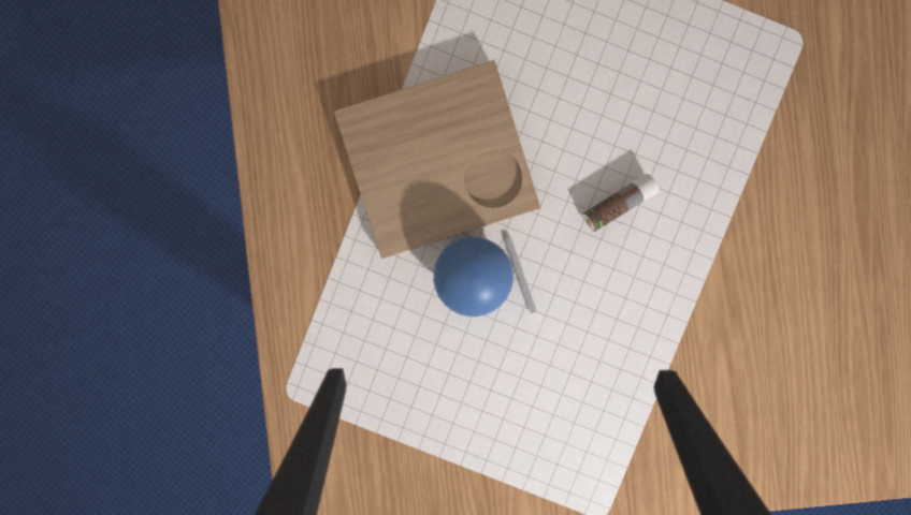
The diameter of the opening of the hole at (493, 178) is 5 cm.
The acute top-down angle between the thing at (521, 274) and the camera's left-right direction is 71°.
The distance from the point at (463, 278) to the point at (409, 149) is 13 cm.
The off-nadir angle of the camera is 2°.
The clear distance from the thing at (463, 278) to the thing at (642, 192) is 9 cm.
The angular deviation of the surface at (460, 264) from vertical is 60°.
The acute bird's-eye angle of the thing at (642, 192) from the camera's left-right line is 32°.
